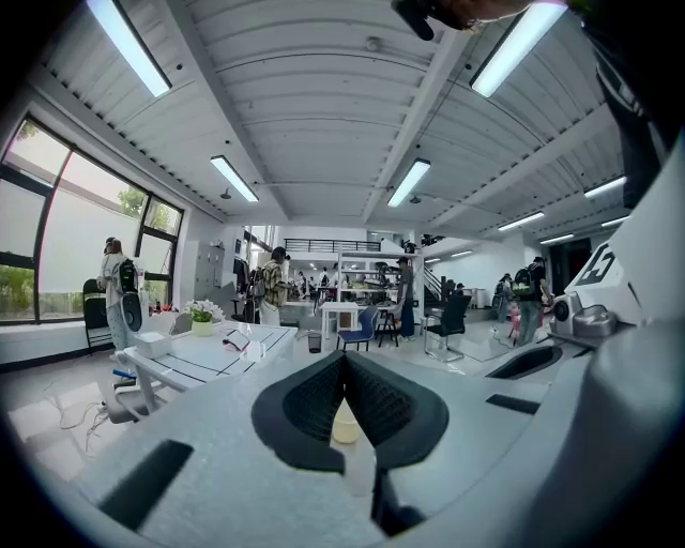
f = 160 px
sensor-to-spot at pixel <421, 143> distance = 1.7 m
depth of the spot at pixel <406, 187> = 2.2 m
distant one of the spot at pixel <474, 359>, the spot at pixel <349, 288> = the spot at pixel <349, 288>
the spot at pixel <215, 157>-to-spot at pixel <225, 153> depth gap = 0.3 m
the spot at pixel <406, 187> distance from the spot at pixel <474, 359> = 2.8 m
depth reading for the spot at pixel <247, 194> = 2.3 m
